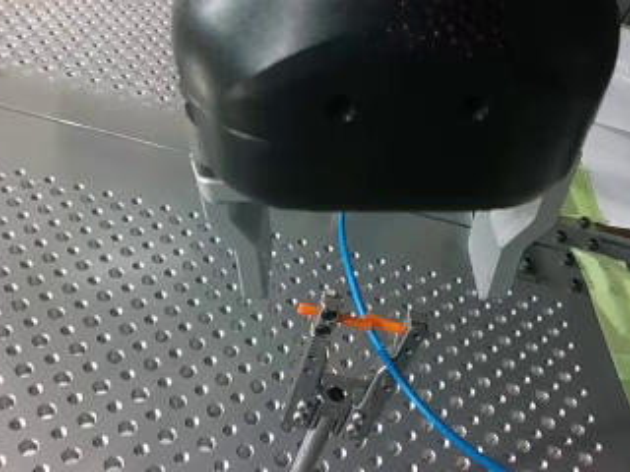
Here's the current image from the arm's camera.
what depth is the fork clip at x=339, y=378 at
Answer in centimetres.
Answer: 20.1cm
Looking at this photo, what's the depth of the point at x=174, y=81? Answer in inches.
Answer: 21.8in
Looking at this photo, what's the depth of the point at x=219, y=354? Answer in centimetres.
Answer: 34.6cm
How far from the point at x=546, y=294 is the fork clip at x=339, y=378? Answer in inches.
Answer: 12.0in
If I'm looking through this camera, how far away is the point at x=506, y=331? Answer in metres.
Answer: 0.416m
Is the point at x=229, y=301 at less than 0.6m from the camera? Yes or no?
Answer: Yes
